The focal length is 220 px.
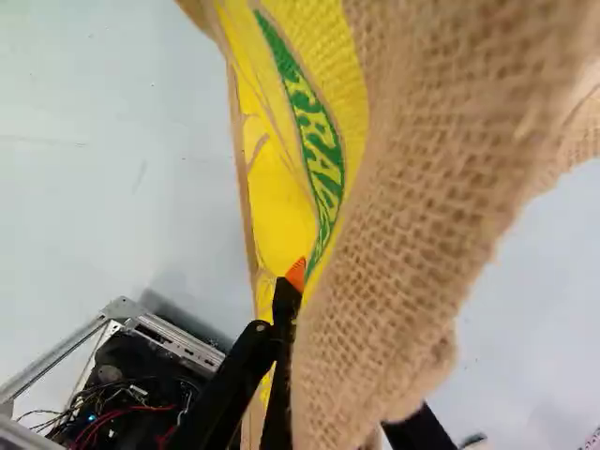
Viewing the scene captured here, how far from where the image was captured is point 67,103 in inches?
16.57

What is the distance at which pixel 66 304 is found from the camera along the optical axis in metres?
0.54

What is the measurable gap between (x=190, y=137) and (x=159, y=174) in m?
0.10

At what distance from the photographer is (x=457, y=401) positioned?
642 mm

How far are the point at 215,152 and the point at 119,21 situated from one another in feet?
0.92

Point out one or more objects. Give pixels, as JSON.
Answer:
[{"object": "bag", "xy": [421, 216]}]

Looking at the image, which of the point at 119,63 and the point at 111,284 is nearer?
the point at 119,63

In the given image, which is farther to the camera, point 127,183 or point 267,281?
point 127,183

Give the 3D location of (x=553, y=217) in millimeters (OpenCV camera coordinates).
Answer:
(546, -37, 483)

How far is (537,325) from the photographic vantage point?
56.3cm

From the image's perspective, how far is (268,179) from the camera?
0.22 metres

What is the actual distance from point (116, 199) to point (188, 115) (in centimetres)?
23.9

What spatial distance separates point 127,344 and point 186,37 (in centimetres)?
58.9

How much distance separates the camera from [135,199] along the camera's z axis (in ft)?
1.55

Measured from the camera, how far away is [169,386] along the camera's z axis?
43.9 cm

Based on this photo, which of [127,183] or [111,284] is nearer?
[127,183]

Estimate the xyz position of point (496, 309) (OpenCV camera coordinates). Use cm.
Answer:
(46.7, 18.7, 54.8)

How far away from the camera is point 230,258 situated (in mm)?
508
